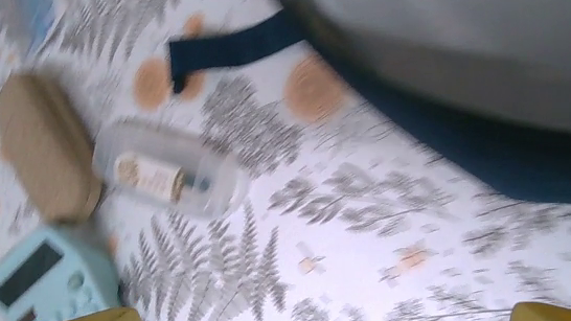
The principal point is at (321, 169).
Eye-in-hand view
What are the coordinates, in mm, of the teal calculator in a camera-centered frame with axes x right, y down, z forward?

[-206, 85, 312]

